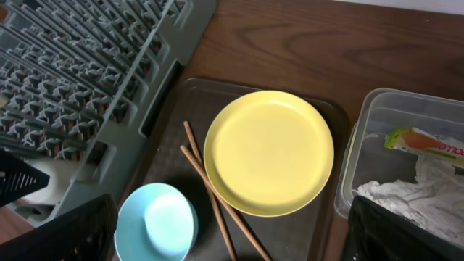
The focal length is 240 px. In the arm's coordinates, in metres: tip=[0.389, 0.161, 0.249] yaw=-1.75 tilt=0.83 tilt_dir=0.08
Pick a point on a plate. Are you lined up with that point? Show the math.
Plate: at (270, 142)
Going straight down, the gripper lands at: (279, 219)
Gap right in the picture ≈ -0.007 m
Gap up in the picture ≈ 0.111 m
Picture right, in the arm's axes = (cos(yaw), sin(yaw)) = (cos(-1.75), sin(-1.75)) = (-0.178, -0.984)
Picture up, in the arm's axes = (-sin(yaw), cos(yaw)) = (0.984, -0.178)
Move = gap right × picture right + gap up × picture up = -0.007 × (-0.178, -0.984) + 0.111 × (0.984, -0.178) = (0.110, -0.013) m
New position = tip + move = (0.389, 0.161) + (0.110, -0.013) = (0.499, 0.148) m
Length of the move = √(0.110² + (-0.013)²) = 0.111 m
Lined up (within 0.02 m)? 0.111 ≥ 0.02, so no
